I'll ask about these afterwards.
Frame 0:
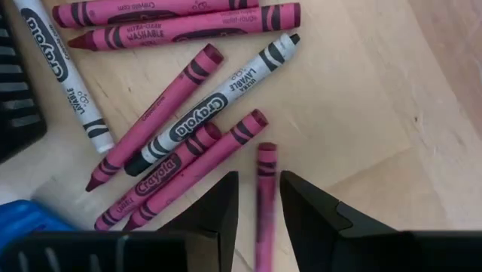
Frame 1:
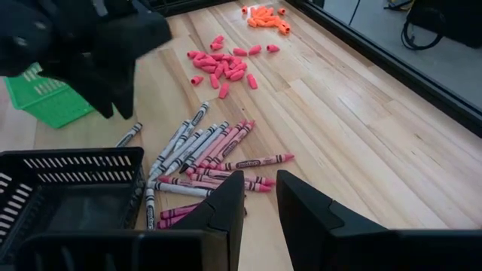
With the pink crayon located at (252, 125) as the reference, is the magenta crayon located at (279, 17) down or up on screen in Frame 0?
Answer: Up
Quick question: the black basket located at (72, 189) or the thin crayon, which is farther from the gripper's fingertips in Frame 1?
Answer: The black basket
